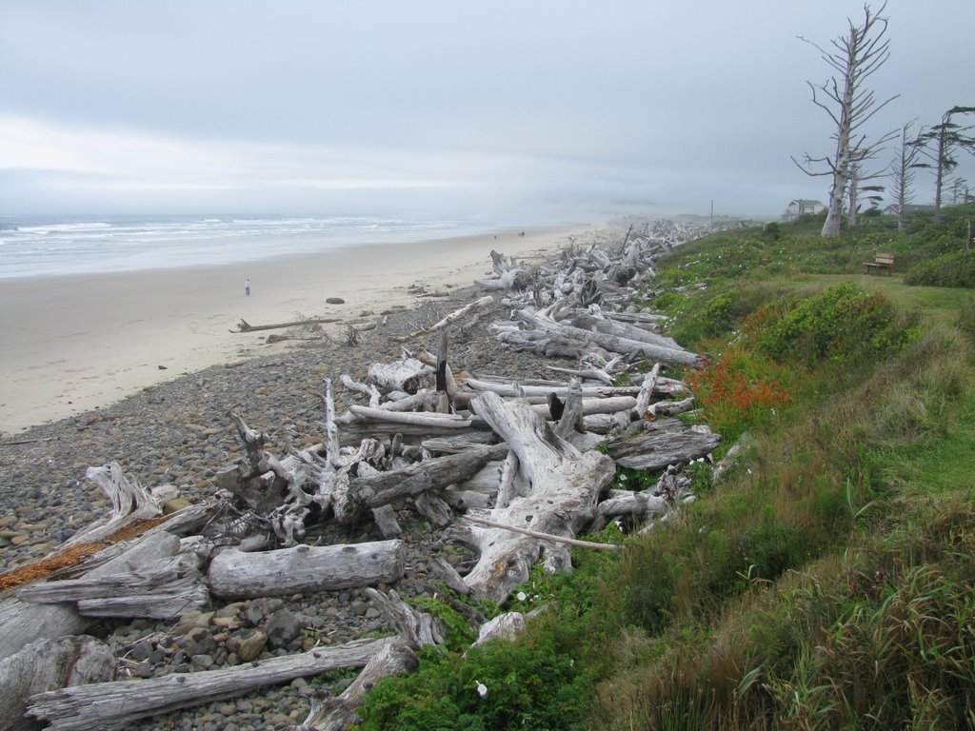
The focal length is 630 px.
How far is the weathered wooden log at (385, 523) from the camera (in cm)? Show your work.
Edges: (381, 506), (392, 538)
Actual size ≈ 30.9 cm
Size in pixels = √((392 - 381)² + (538 - 506)²) = 34 px
Distance = focal length · actual size / size in pixels = 630 · 30.9 / 34 = 572.6 cm
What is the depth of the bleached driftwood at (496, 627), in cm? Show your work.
Edges: (473, 646), (524, 617)
Actual size ≈ 36.8 cm
Size in pixels = √((524 - 473)² + (646 - 617)²) = 59 px
Distance = focal length · actual size / size in pixels = 630 · 36.8 / 59 = 392.9 cm
